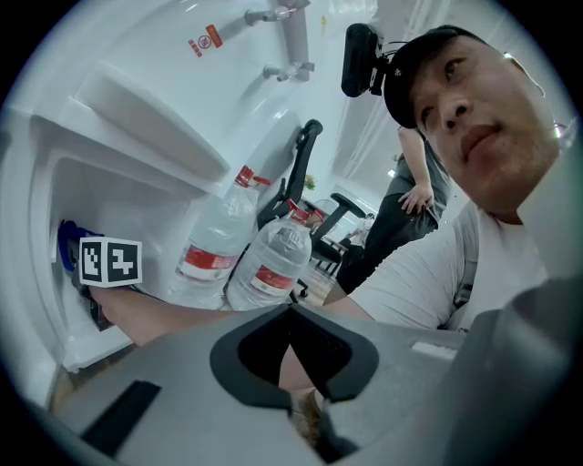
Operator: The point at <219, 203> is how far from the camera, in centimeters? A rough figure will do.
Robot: 33 cm
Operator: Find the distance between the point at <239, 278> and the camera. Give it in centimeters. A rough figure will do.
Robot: 53 cm
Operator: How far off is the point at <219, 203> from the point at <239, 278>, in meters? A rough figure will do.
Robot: 0.33 m
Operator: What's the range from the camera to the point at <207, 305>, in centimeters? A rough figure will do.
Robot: 40 cm
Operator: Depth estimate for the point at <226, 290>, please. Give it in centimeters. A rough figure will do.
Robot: 54 cm
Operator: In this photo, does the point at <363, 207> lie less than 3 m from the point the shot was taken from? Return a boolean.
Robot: False
